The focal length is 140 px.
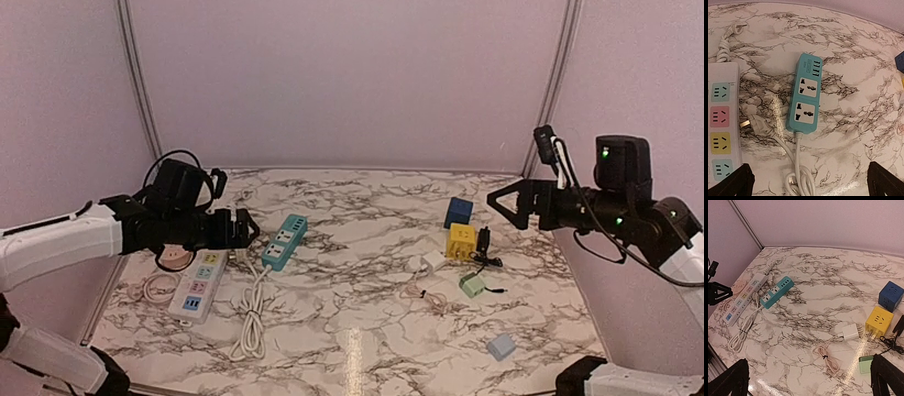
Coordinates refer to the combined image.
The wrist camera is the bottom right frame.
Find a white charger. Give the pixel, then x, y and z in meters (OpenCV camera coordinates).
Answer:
(849, 332), at (0.119, 0.096, 0.371)

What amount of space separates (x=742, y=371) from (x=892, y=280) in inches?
20.23

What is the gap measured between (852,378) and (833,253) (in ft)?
1.706

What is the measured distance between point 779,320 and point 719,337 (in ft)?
1.147

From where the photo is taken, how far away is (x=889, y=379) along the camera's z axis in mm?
65

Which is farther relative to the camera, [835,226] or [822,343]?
[835,226]

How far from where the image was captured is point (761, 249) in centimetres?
100.0

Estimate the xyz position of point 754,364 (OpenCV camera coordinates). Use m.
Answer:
(-0.184, 0.237, 0.441)

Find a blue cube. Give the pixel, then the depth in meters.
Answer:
[891, 295], 0.348 meters

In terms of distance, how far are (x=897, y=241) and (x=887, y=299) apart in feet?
0.946

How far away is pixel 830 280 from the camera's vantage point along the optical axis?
0.538 m

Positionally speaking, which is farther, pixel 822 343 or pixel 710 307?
pixel 710 307

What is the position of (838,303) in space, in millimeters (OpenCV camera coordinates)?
(111, 20, 467)

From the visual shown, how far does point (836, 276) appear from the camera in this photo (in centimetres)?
53.9

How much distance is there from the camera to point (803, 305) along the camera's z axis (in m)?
0.515

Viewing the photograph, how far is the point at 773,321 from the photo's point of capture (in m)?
0.523

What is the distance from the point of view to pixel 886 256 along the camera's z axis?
507 millimetres

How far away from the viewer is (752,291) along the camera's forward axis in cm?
63.1

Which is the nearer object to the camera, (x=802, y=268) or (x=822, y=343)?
(x=822, y=343)

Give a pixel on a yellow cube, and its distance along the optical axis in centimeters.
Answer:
(879, 320), 32.5 centimeters
